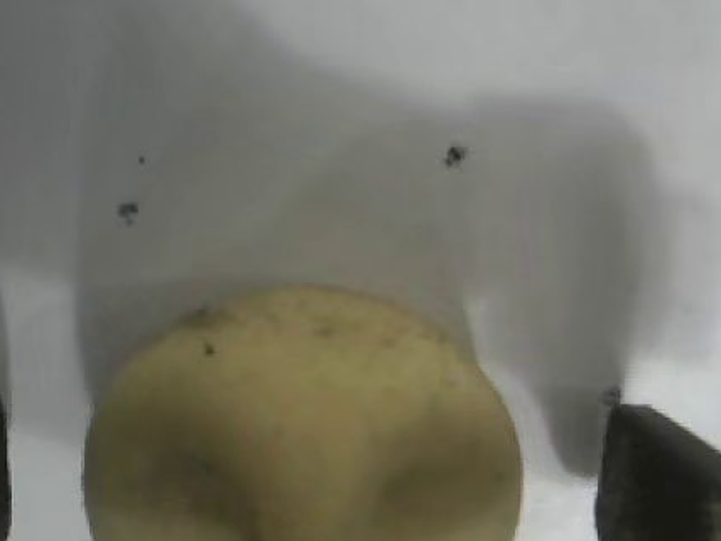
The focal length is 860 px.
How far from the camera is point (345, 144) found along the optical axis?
12.2 centimetres

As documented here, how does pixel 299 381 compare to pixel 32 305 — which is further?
pixel 32 305

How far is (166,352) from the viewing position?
0.104 metres

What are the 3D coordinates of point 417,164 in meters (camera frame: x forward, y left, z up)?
(0.123, -0.008, 0.015)

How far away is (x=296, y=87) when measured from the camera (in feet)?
0.394

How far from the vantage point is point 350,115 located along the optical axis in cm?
12.1

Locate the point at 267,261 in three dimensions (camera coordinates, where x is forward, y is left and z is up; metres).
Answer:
(0.127, 0.014, 0.001)

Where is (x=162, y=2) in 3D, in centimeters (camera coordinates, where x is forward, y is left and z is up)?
(11.6, 2.7, 3.7)

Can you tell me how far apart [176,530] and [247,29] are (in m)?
0.066

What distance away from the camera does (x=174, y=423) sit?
0.329ft

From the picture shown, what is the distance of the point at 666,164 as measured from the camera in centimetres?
12.5

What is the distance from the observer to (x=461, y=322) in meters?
0.130

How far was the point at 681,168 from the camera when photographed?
0.409ft

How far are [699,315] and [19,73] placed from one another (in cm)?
10.3

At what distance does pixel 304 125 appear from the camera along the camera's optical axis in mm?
121

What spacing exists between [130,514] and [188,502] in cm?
1.1

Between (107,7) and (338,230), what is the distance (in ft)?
0.147

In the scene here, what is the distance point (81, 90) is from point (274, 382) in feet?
0.174

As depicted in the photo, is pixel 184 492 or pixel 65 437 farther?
pixel 65 437

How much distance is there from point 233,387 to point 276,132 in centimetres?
4.1

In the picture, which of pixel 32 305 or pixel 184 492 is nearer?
pixel 184 492
